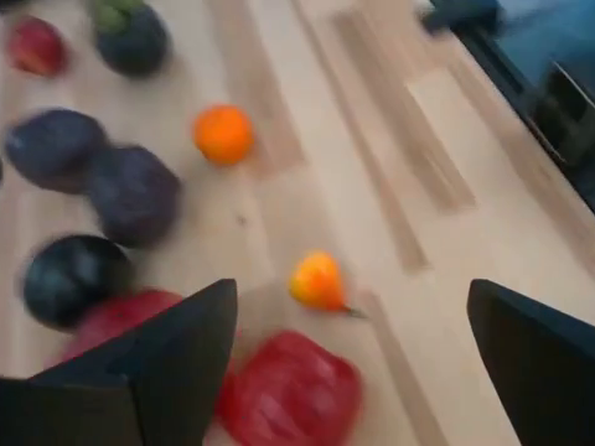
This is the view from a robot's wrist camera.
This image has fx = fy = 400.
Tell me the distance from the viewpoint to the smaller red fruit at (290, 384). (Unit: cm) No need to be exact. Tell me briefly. Looking through the camera, the smaller red fruit at (290, 384) is about 16 cm away.
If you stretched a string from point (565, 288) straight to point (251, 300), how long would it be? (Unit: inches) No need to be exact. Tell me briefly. Point (251, 300) lies at a distance from point (565, 288) of about 7 in.
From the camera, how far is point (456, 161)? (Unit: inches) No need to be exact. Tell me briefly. Point (456, 161) is at a depth of 10 in.
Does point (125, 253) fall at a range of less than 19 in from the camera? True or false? true
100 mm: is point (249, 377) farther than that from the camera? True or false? true
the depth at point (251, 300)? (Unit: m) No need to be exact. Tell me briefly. In this image, the depth of point (251, 300) is roughly 0.24 m.
